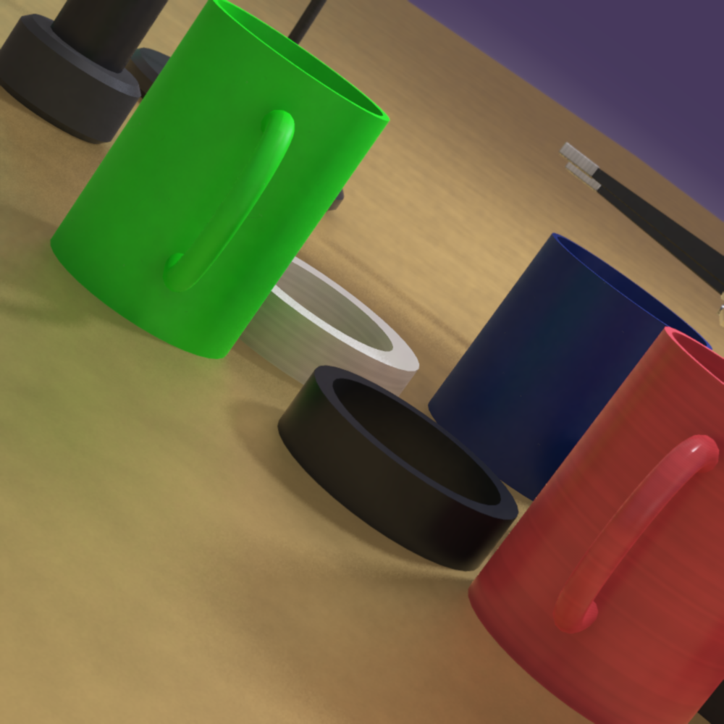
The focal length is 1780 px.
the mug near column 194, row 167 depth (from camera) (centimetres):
63.9
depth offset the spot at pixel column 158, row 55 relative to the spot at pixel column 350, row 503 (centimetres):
53.0
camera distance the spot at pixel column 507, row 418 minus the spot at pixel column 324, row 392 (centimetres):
16.1
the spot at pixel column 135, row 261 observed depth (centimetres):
64.7
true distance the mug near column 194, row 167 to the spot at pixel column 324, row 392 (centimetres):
9.3
